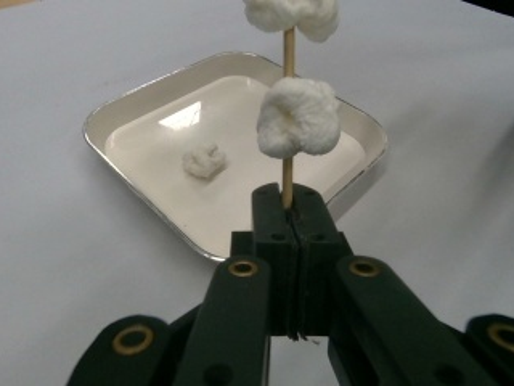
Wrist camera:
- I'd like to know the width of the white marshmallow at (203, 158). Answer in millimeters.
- approximately 25 millimeters
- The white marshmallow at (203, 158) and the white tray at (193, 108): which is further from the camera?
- the white tray
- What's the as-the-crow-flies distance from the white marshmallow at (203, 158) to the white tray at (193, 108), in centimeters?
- approximately 6.8 centimeters
